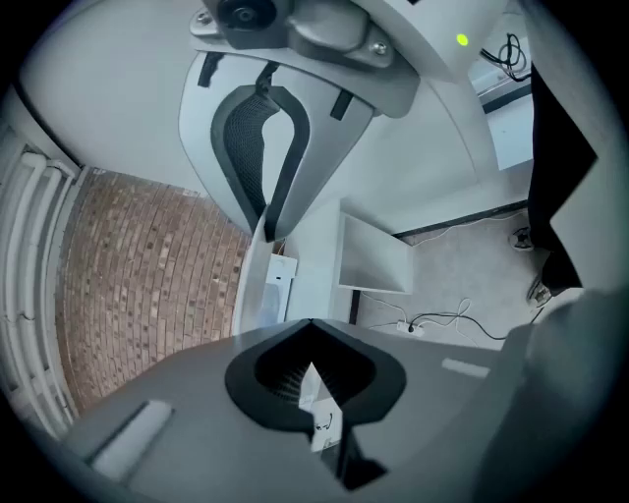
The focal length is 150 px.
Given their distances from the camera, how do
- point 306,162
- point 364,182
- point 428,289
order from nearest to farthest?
point 306,162 < point 364,182 < point 428,289

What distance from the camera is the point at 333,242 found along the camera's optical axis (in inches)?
21.40

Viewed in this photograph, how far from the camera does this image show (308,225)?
70.6 centimetres

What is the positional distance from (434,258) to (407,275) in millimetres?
194

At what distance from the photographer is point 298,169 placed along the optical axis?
70 mm

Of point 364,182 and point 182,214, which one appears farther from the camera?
point 182,214

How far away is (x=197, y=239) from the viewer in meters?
0.785

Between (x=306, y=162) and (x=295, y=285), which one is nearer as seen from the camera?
(x=306, y=162)

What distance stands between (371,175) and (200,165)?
562mm

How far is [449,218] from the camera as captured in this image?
616 millimetres

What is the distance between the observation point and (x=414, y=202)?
0.580 meters

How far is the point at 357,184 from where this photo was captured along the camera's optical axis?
1.801 ft

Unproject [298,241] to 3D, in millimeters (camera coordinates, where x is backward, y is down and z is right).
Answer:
(-755, -50, -76)

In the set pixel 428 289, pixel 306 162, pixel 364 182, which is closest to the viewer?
pixel 306 162

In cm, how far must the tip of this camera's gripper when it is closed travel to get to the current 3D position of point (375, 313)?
111.1

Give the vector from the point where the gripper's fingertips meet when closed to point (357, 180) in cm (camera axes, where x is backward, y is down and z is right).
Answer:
(-42.0, -32.8, 16.3)

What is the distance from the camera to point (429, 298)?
0.723 meters

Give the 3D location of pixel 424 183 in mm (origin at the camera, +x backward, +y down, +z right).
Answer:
(-459, -258, 423)

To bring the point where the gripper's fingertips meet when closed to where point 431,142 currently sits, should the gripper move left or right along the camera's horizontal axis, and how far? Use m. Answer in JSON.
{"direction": "right", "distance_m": 0.338}

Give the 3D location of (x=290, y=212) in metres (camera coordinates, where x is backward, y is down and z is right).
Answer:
(-0.086, -0.023, -0.013)

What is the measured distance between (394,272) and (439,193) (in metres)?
0.462

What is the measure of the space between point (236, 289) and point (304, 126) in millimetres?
968

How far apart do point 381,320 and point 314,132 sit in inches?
46.88

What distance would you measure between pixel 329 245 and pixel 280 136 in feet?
1.377

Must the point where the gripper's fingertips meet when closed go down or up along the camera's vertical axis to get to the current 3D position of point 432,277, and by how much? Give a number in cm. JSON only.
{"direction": "down", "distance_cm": 10.4}

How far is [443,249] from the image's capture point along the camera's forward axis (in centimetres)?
68.8

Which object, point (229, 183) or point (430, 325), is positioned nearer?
point (229, 183)
